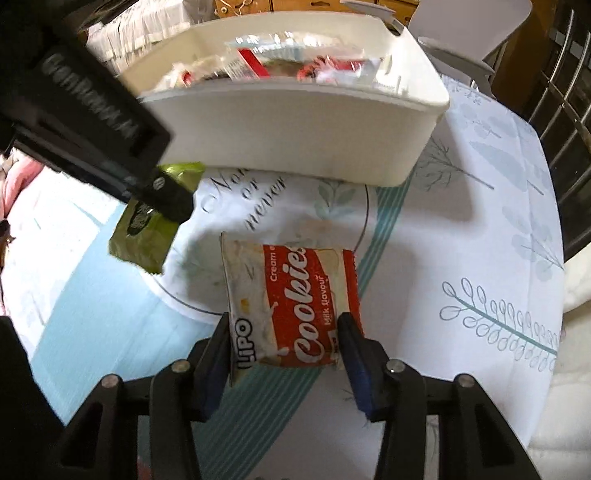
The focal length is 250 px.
### I want to know how far the spot at pixel <361, 123> is from the camera.
Around 13 centimetres.

### Estimate how far the spot at pixel <341, 172> lies from the spot at pixel <207, 202> in the physical scene.
About 11 centimetres apart.

### Which lies at a shorter distance from the camera: the spot at pixel <223, 438> or the spot at pixel <211, 195>?
The spot at pixel <223, 438> is in front.

### The spot at pixel <362, 139> or the spot at pixel <341, 172>: which one is farther away from the camera?
The spot at pixel <341, 172>, I'd say.

### Based on this photo, what's the distance between the spot at pixel <305, 254> and the spot at pixel <361, 123>?
Roughly 8 centimetres.

